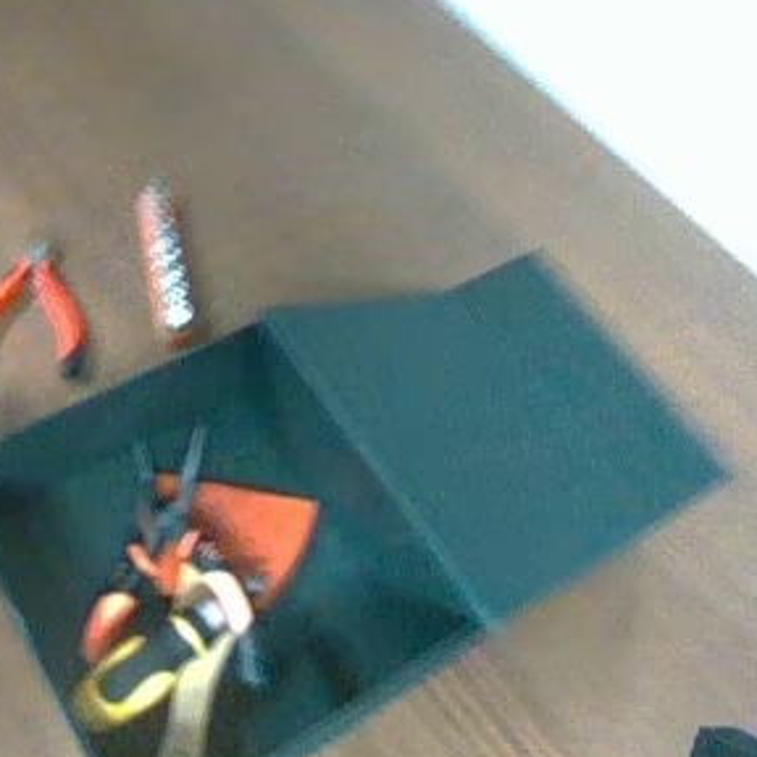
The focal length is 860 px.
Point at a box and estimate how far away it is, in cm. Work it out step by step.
Pixel: (448, 411)
Endpoints: (252, 325), (433, 669)
Size in the image = √((433 − 252)² + (669 − 325)²) = 389 px
Real size ≈ 20.2 cm
Distance from the camera = focal length × real size / size in the image = 860 × 20.2 / 389 = 44.7 cm
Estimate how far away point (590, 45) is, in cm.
65.6
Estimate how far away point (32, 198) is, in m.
0.583
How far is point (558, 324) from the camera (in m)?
0.589
